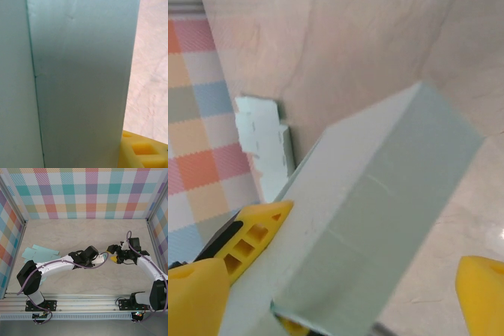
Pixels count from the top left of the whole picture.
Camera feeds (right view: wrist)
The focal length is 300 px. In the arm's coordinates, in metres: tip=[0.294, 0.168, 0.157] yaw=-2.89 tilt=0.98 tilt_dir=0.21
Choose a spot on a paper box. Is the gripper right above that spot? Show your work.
Paper box: at (392, 205)
Going straight down, the gripper lands at: (427, 227)
Error right in the image ≈ -0.009 m
Error up in the image ≈ 0.008 m
Image right, in the arm's axes = (cos(yaw), sin(yaw)) = (cos(-2.89), sin(-2.89)) = (-0.969, -0.249)
Image up, in the arm's axes = (-sin(yaw), cos(yaw)) = (0.249, -0.969)
Move = error right × image right + error up × image up = -0.009 × (-0.969, -0.249) + 0.008 × (0.249, -0.969) = (0.011, -0.006) m
New position = tip + move = (0.294, 0.168) + (0.011, -0.006) = (0.305, 0.162) m
Distance to move = √(0.011² + (-0.006)²) = 0.013 m
Lined up (within 0.02 m)? 0.013 < 0.02, so yes
